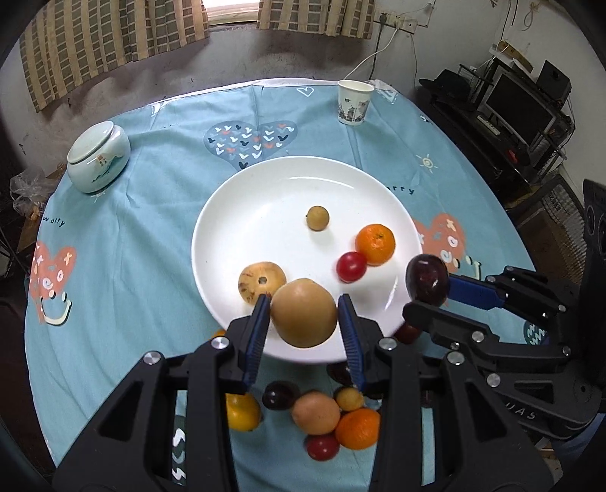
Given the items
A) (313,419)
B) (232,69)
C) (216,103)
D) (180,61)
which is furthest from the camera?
(232,69)

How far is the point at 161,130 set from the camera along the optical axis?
0.353 meters

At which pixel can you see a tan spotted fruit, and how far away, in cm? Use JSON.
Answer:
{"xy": [261, 282], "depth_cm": 20.6}

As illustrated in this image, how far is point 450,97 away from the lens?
2.688 ft

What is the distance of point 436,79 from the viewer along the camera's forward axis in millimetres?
839

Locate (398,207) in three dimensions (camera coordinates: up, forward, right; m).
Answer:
(0.041, 0.278, 0.121)

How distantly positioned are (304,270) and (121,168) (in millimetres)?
362

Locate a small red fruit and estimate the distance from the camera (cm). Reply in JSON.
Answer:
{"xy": [352, 267], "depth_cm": 23.1}

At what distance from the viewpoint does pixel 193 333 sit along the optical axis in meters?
0.207

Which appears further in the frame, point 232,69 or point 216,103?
point 232,69

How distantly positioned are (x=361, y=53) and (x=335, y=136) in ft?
2.765

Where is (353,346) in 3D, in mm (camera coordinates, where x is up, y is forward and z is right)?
(-41, 83, 20)

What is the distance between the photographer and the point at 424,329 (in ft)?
0.380

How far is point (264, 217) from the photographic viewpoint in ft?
0.922

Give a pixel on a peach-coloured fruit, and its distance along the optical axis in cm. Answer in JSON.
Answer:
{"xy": [315, 412], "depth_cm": 16.1}

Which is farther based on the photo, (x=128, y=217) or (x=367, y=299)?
(x=128, y=217)

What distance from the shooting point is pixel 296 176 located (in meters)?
0.305

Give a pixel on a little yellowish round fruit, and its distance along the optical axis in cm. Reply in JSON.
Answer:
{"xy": [317, 218], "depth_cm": 26.5}

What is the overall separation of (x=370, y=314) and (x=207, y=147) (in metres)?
0.349

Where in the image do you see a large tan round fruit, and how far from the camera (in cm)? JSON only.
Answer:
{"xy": [303, 312], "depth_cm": 11.1}

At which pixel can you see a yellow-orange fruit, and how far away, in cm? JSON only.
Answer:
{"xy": [242, 412], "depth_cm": 15.2}

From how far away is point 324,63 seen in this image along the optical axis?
33.33 inches

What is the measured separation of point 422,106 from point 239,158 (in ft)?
3.975
